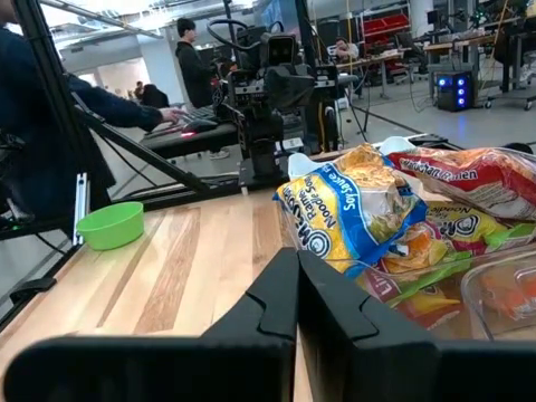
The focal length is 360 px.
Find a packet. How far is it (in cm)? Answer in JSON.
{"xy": [485, 178], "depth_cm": 26.7}
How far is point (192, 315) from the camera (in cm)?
40.6
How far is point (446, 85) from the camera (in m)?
4.825
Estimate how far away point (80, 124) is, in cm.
72.4
